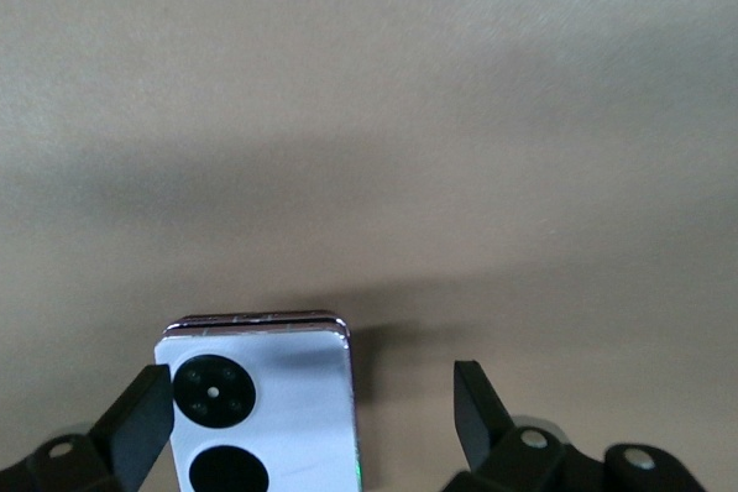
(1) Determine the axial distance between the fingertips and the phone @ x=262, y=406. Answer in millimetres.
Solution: Close to 10 millimetres.
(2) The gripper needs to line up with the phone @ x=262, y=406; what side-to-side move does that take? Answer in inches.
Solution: 0.8 inches left, approximately.
